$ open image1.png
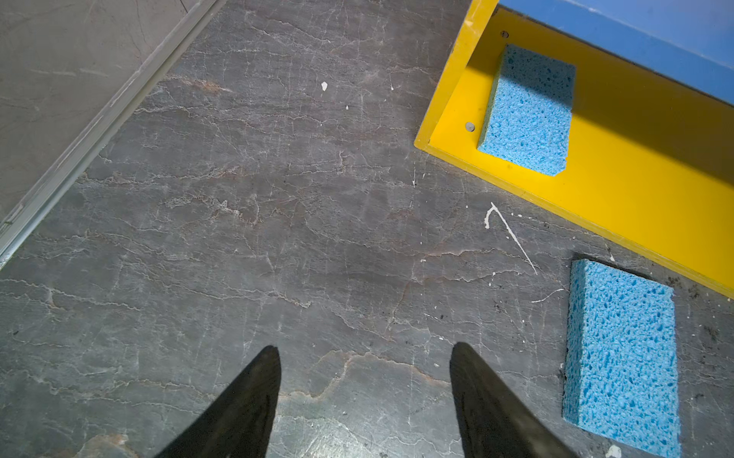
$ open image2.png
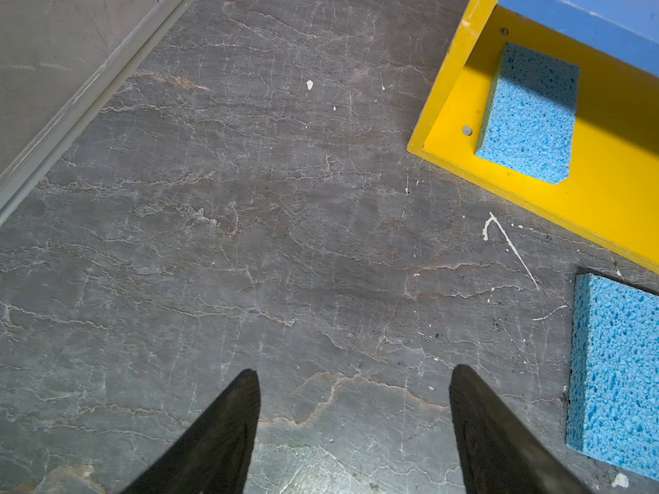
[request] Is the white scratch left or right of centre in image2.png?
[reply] Right.
